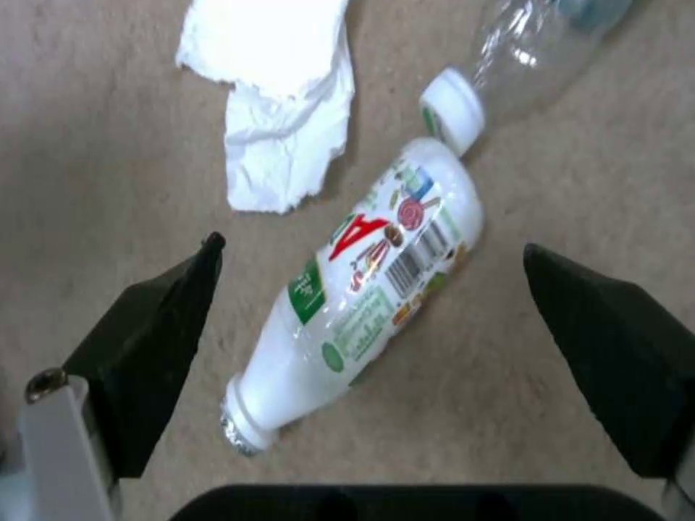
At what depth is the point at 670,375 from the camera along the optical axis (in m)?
0.070

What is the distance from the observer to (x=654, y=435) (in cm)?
7.3

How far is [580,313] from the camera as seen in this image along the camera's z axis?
0.095m

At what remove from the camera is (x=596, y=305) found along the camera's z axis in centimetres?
8.9

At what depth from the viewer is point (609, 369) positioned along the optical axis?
0.084 meters

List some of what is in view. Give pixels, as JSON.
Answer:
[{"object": "white tissue", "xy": [275, 95]}, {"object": "clear bottle", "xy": [536, 51]}, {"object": "small white bottle", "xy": [362, 289]}]
